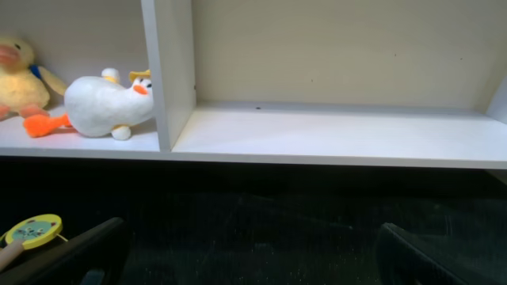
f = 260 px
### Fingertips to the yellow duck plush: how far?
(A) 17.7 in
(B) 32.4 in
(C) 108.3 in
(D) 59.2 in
A

